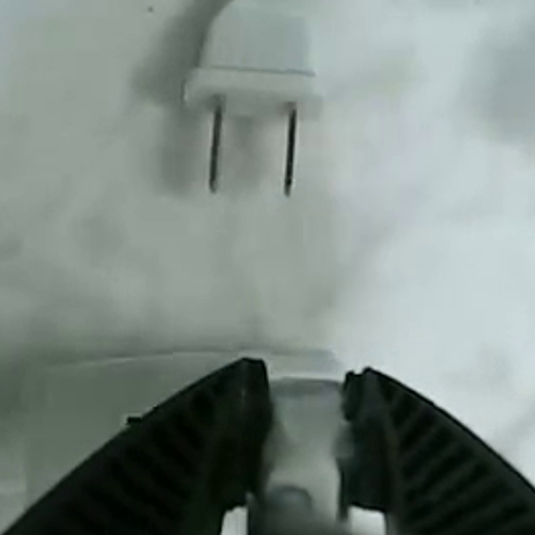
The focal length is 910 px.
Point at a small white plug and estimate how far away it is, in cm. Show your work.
Pixel: (257, 57)
Endpoints: (204, 46), (310, 46)
Apparent size = 310 - 204 = 106 px
Real size ≈ 1.8 cm
Depth = focal length * real size / apparent size = 910 * 1.8 / 106 = 15.5 cm
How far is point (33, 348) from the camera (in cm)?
15.8
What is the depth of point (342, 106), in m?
0.170
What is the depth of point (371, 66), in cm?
17.2
